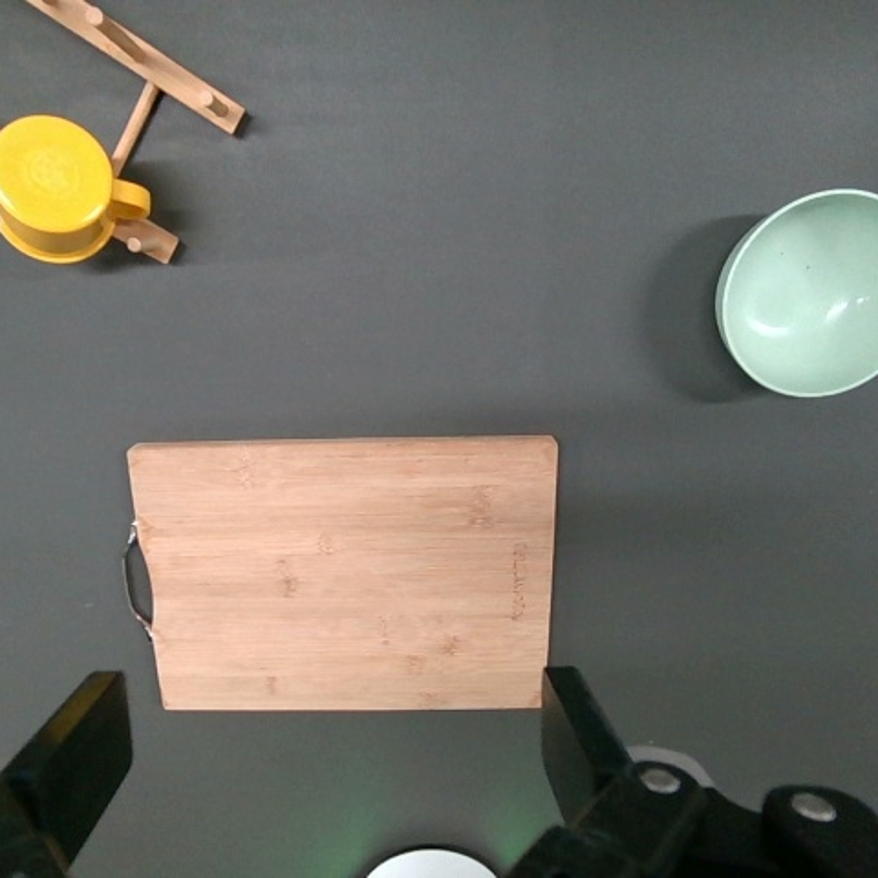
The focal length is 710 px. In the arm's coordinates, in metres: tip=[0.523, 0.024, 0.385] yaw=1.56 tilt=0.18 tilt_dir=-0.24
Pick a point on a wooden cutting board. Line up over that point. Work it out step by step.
Wooden cutting board: at (350, 575)
Where the gripper would land: (388, 395)
Error right in the image ≈ -0.033 m
Error up in the image ≈ -0.145 m
Image right, in the arm's axes = (cos(yaw), sin(yaw)) = (cos(1.56), sin(1.56)) = (0.011, 1.000)
Image up, in the arm's axes = (-sin(yaw), cos(yaw)) = (-1.000, 0.011)
Move = error right · image right + error up · image up = -0.033 · (0.011, 1.000) + (-0.145) · (-1.000, 0.011) = (0.145, -0.035) m
New position = tip + move = (0.523, 0.024) + (0.145, -0.035) = (0.668, -0.011) m
Distance to move = √(0.145² + (-0.035)²) = 0.149 m
Lined up to begin with (within 0.02 m)? 0.149 ≥ 0.02, so no
